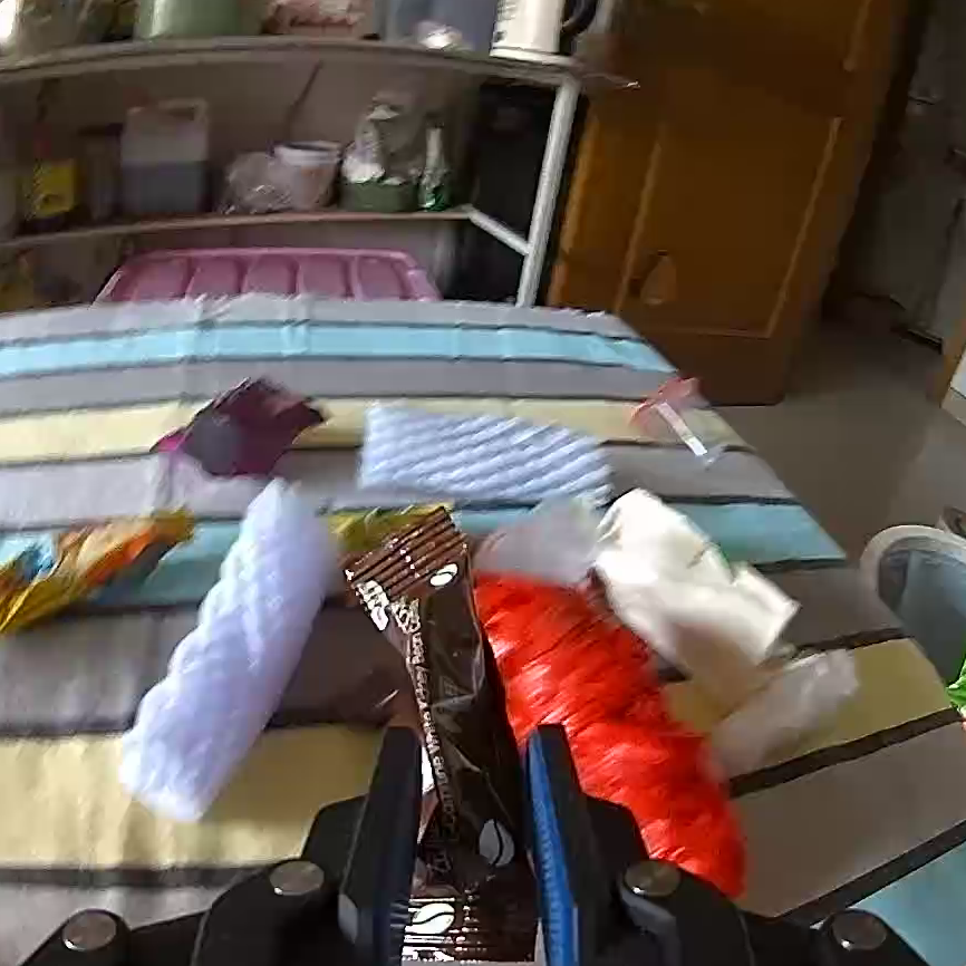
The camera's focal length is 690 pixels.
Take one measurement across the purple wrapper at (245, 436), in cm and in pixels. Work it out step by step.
True size ≈ 5.2 cm
Edges: (201, 472), (297, 395)
Size in the image = √((297 − 201)² + (472 − 395)²) = 123 px
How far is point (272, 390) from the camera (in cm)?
27.7
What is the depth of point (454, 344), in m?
0.433
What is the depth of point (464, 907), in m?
0.106
